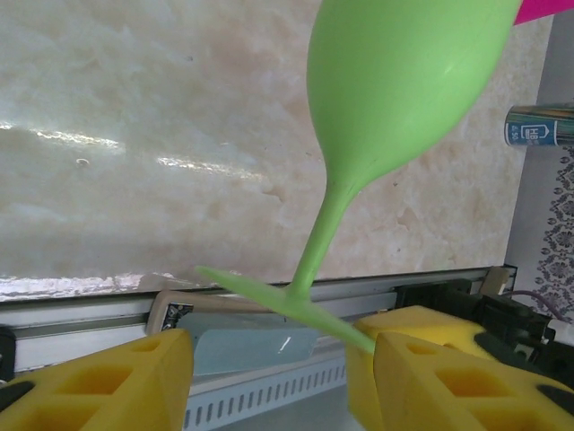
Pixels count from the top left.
What is the distance between the pale marbled desk at (x=134, y=136) and the grey-blue cylinder at (x=538, y=125), measured point to point? Round it.
Looks like 0.60 metres.
Is it point (x=451, y=243) or the pale marbled desk at (x=134, y=136) that's closer to the camera?
The pale marbled desk at (x=134, y=136) is closer.
does the grey-blue cylinder at (x=538, y=125) sit closer to the lens than point (x=120, y=379) does
no
Which of these is closer to the viewer: point (x=59, y=92) or point (x=529, y=166)?
Should be point (x=59, y=92).
What's the as-the-crow-flies distance from point (x=529, y=166) to point (x=451, y=243)? Round it.
Just about 0.33 metres.
